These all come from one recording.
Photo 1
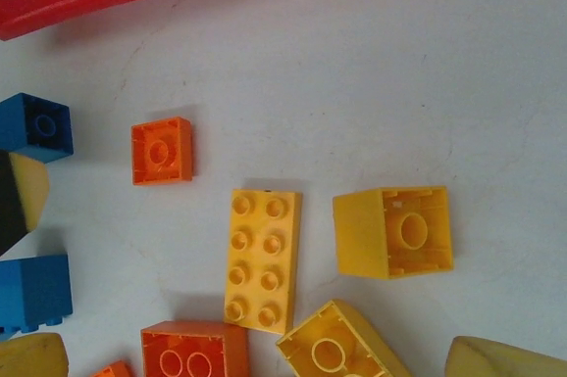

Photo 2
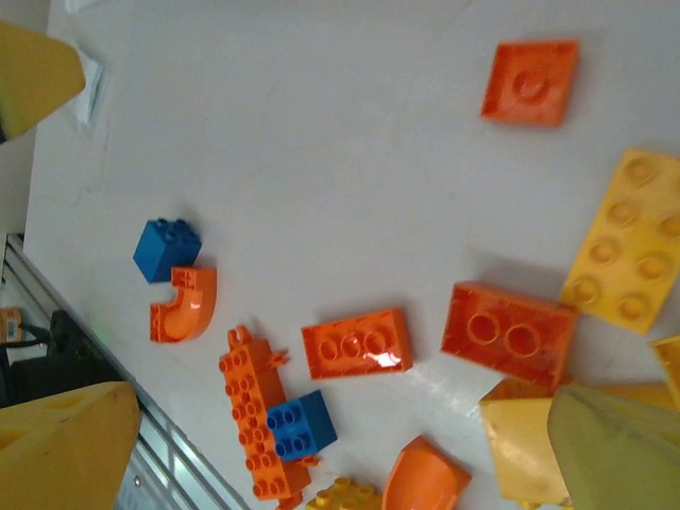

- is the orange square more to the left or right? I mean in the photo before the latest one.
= left
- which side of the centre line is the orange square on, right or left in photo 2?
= right
